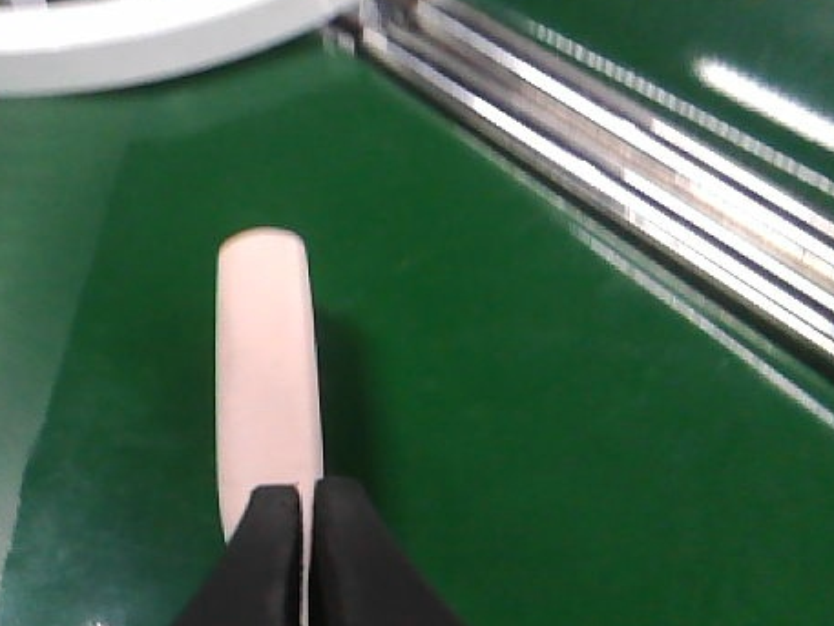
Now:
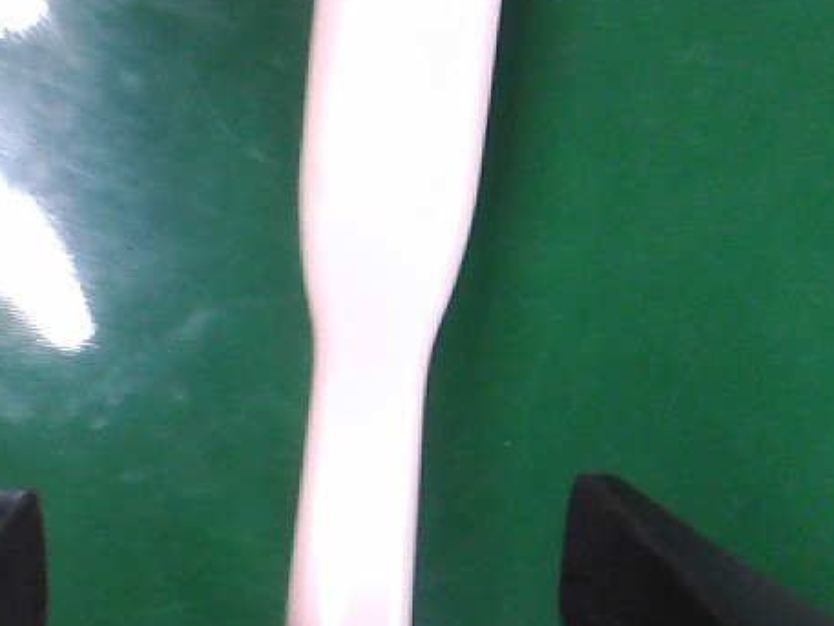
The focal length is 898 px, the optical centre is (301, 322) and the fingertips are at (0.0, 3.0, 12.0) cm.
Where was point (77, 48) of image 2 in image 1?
[87, 476]
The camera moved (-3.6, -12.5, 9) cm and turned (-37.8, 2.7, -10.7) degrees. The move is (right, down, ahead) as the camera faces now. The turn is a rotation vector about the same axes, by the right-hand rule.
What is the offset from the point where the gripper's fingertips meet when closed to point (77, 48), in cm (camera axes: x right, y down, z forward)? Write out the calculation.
In image 1: (87, 476)
Lens distortion: small
With the camera's turn undone = (87, 476) rotated by (37.8, -2.7, 10.7) degrees = (42, -213)
Shift in y = -213 - 48 = -261 px
Pixels from centre = -213 - 322 = -535 px
Depth = (focal length * move down - pixels from centre * move ahead) / shift = (898 * (-12.5) - (-535) * 9) / (-261) = (-11225 - (-4815)) / (-261) = -6410 / (-261) = 24.6 cm
Right of the camera = (x - centre x) * depth / focal length = (77 - 301) * 24.6 / 898 = -6.1 cm
Down from the camera = (y - centre y) * depth / focal length = (48 - 322) * 24.6 / 898 = -7.5 cm
Offset = (right, down, depth) - fingertips = (-6.1, -7.5, 24.6) - (0.0, 3.0, 12.0) = (-6.1, -10.5, 12.6) cm
If I closed now, would that point be between the fingertips? no
